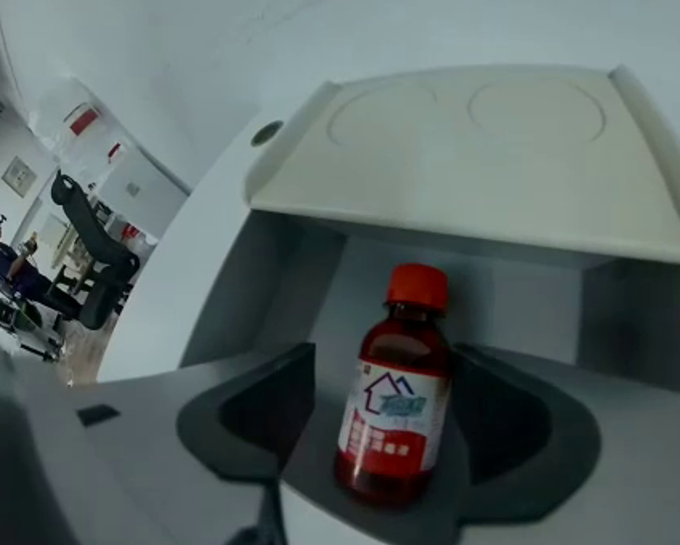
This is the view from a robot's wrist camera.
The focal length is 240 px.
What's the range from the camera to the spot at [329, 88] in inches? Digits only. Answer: 6.8
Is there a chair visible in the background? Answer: Yes, on the left.
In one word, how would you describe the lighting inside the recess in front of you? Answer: Dim
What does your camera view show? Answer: A small dark red bottle with a red cap and a red and white label sits between two dark gripper fingers in a grey recess, with a chair and part of a room visible at the left.
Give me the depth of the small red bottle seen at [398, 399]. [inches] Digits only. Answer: 3.6
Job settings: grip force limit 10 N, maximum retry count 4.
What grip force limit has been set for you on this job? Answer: The grip force limit is 10 N.
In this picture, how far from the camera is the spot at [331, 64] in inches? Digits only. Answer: 11.8
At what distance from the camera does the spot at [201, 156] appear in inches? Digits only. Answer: 27.9
